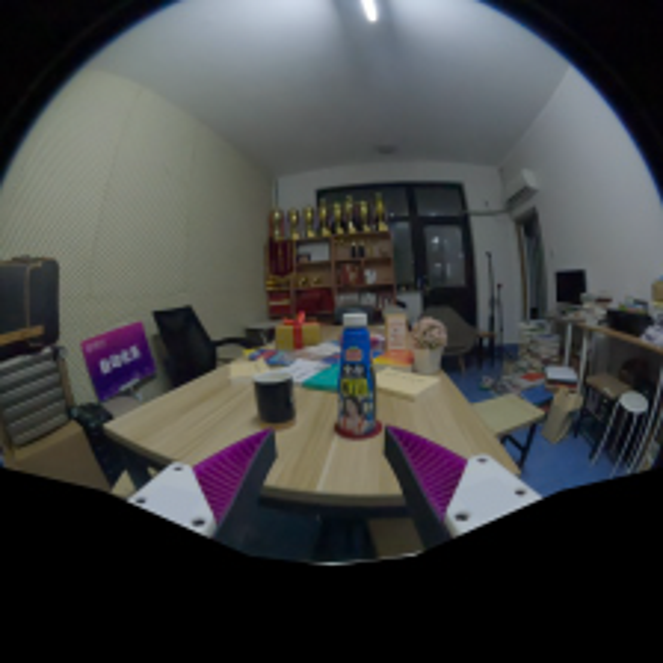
Query: How much distance separates the camera from the wooden table located at (208, 415), in centimetres? A rough figure will do. Answer in a sentence.
Result: In camera coordinates, the wooden table located at (208, 415) has a depth of 52 cm.
Query: How much distance separates the camera from pixel (267, 140), in centimetres? A rough figure will do. Answer in a sentence.
Result: Seen from the camera, pixel (267, 140) lies at a depth of 240 cm.
Query: Tell me which of pixel (214, 276) and pixel (412, 179) is more distant from the lens. Answer in a sentence.
Result: When pixel (214, 276) and pixel (412, 179) are compared by camera distance, the farther is pixel (412, 179).
Query: distance from the wooden table located at (208, 415) to pixel (389, 152), in centimetres? A rough figure will do. Answer in a sentence.
Result: The Euclidean distance from the wooden table located at (208, 415) to pixel (389, 152) measures 377 cm.
